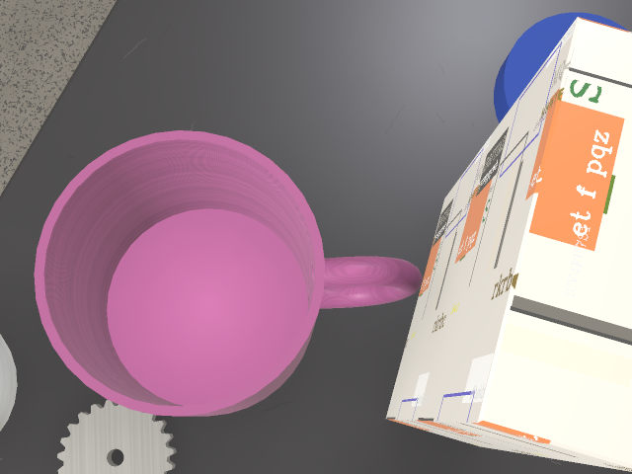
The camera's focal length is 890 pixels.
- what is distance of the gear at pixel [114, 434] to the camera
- 351 millimeters
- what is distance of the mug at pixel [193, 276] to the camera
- 369 millimeters
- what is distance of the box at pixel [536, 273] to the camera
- 195 millimeters
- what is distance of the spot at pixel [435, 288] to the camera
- 323 millimeters
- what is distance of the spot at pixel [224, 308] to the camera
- 367 millimeters
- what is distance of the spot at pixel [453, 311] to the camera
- 266 millimeters
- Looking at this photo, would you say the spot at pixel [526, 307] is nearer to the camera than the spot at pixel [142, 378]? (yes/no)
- Yes
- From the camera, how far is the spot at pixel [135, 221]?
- 352 millimeters
